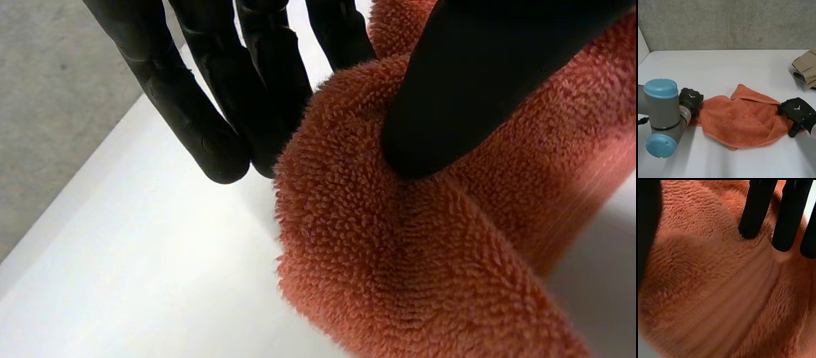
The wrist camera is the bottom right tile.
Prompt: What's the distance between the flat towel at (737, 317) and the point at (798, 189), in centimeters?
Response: It comes to 7.7 centimeters.

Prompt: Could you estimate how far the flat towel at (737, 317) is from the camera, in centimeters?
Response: About 12.0 centimeters from the camera.

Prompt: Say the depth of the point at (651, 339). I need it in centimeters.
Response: I'd say 10.3 centimeters.

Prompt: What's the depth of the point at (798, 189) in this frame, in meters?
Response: About 0.125 meters from the camera.

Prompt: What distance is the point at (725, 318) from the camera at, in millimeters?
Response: Maybe 117 millimeters.

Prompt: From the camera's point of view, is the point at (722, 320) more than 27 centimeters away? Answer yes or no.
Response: no

